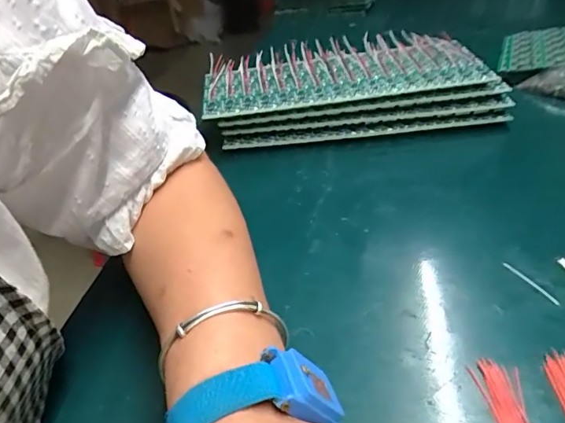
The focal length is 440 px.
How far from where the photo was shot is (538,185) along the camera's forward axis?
0.548m

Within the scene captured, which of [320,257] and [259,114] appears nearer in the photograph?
[320,257]

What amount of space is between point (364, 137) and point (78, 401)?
1.235ft

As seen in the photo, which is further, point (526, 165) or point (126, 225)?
point (526, 165)

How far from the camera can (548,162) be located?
0.545 m

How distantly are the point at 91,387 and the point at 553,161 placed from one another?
0.551 m

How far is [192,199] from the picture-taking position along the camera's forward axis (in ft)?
0.917

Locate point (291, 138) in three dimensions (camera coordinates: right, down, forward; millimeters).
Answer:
(10, -82, 499)

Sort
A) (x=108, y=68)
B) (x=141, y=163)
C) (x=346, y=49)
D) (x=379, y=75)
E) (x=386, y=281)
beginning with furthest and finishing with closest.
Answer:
(x=346, y=49) > (x=379, y=75) > (x=386, y=281) > (x=141, y=163) > (x=108, y=68)

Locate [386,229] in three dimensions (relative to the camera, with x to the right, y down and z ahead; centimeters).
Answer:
(8.7, 1.5, 37.3)

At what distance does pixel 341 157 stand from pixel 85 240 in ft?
0.966

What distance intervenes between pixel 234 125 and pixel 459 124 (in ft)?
0.833

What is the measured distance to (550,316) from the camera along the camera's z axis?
27.9 centimetres

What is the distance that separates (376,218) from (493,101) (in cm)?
22.8

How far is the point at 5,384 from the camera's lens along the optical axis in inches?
7.31

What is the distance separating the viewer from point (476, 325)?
28.0 centimetres

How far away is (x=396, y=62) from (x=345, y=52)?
0.068m

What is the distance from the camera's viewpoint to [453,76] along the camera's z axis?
1.633ft

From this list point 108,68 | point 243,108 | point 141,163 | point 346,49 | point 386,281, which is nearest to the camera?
point 108,68

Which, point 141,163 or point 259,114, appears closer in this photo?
point 141,163

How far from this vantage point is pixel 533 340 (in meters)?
0.264

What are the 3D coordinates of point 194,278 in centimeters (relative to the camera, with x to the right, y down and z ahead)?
(-4.5, 3.5, 23.0)

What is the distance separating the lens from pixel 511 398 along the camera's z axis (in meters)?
0.234
